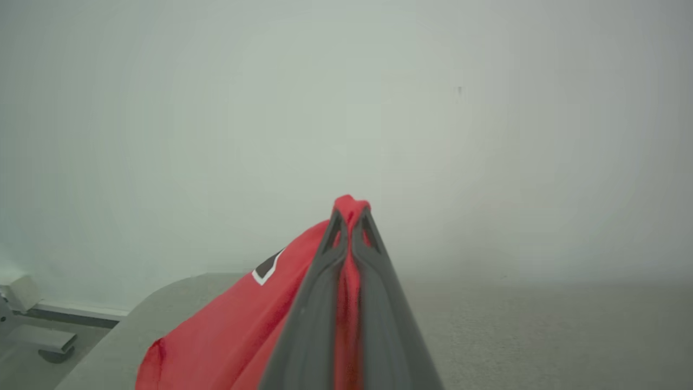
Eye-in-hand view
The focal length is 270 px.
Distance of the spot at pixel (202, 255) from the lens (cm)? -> 55.1 cm.
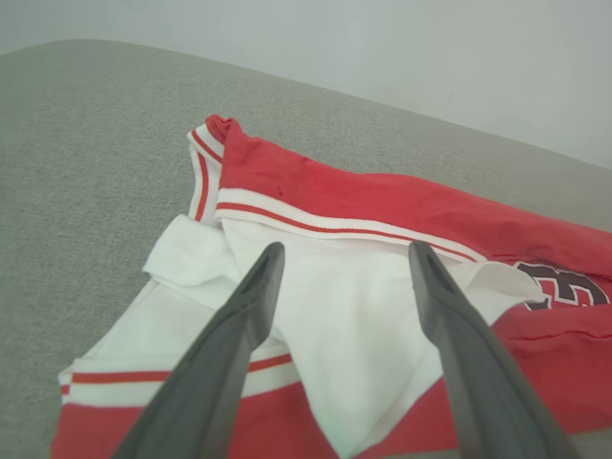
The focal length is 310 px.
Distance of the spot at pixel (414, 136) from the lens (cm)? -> 34.4 cm.
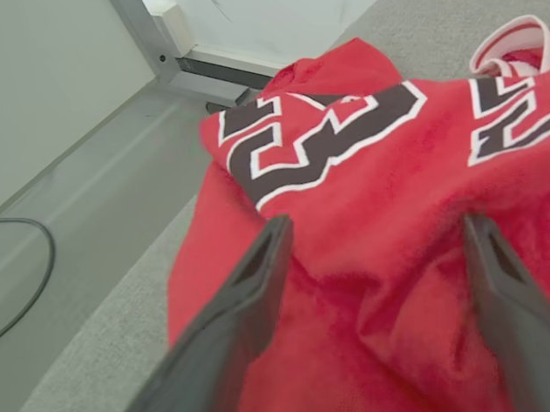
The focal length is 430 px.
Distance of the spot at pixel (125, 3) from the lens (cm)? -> 75.0 cm.
